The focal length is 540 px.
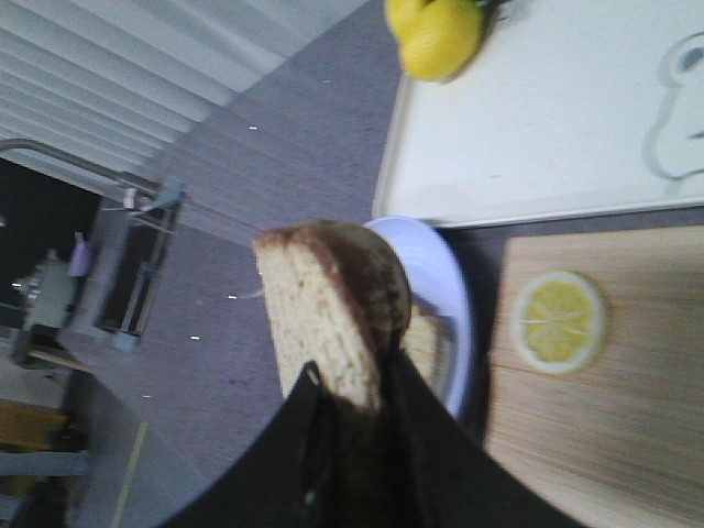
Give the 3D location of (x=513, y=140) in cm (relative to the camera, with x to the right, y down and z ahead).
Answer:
(12.5, -8.4, 41.1)

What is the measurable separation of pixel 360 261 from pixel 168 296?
940mm

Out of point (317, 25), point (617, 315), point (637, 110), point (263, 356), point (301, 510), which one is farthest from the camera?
point (317, 25)

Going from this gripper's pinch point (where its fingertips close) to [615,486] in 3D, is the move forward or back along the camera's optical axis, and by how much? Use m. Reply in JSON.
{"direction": "forward", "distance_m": 0.140}

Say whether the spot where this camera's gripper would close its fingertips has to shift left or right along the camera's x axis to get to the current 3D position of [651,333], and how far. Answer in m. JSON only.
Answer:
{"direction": "right", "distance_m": 0.145}

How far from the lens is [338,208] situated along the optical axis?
0.595 m

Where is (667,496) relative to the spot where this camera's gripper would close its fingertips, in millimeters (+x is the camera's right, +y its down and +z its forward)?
(136, 75, 121)

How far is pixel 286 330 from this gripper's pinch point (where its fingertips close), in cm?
2.6

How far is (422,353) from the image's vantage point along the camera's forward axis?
1.234 ft

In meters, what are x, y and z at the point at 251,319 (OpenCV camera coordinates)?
(-0.120, 0.084, 0.669)

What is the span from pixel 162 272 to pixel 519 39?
832 millimetres

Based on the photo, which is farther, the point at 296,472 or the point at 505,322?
the point at 505,322

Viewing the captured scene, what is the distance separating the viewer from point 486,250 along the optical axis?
0.393m

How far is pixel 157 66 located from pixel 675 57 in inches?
36.01

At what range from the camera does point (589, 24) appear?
0.391 m

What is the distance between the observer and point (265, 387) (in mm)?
579

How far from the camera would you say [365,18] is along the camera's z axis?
70.2 cm

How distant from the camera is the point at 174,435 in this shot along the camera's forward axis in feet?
2.430

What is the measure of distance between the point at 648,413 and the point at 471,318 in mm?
118

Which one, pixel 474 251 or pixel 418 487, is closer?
pixel 418 487

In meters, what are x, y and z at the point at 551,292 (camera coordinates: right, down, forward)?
(0.118, 0.024, 0.315)

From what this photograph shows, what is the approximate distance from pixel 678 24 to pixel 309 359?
343mm

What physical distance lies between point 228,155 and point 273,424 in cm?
92.9

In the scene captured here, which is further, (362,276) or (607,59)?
(607,59)

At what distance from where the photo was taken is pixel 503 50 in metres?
0.456

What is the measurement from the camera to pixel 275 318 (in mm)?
138

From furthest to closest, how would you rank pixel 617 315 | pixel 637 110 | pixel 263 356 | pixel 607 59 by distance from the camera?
pixel 263 356 > pixel 607 59 > pixel 637 110 > pixel 617 315
